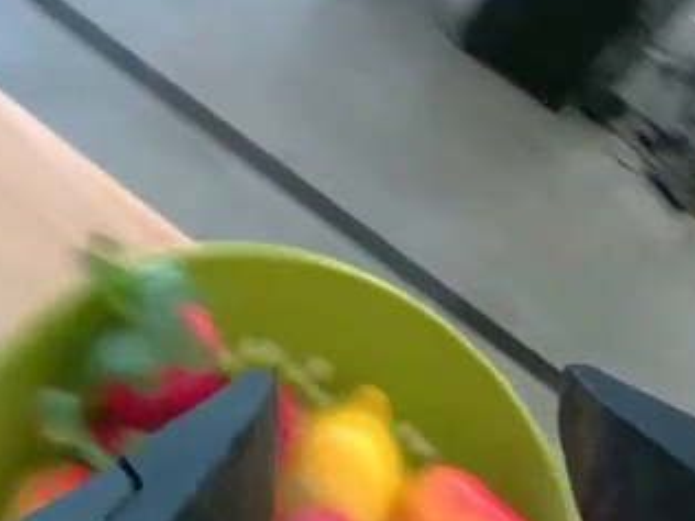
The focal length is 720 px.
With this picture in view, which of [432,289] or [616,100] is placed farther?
[616,100]

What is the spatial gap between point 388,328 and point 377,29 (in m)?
2.42

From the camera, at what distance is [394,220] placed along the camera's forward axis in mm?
1918

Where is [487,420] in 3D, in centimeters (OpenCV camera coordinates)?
(4.0, 4.6, 20.4)

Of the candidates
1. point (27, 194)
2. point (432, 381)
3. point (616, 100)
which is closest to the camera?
point (432, 381)

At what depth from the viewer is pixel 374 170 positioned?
2.02 m

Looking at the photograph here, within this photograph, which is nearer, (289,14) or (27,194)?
(27,194)

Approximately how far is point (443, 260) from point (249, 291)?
1717 millimetres

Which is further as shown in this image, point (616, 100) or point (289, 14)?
point (616, 100)

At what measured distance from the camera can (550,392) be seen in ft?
5.76

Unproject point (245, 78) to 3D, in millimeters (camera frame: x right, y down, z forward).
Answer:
(-286, -513, 2046)

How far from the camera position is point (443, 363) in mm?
206

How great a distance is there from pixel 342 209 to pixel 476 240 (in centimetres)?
40.2

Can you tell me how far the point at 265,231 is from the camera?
1722 mm

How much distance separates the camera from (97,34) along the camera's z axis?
192.0cm

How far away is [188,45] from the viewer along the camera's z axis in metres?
2.03

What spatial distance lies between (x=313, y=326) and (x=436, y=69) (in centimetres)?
238.3

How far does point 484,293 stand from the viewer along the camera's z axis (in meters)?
1.89

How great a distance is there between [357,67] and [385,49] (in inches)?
7.38

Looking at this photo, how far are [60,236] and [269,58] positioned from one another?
1.98 m

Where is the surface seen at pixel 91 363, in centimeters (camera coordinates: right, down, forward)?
(-5.8, 2.3, 16.3)

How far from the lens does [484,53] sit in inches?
102.15

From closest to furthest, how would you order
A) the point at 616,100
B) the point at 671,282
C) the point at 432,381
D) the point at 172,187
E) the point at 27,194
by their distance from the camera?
the point at 432,381 < the point at 27,194 < the point at 172,187 < the point at 671,282 < the point at 616,100
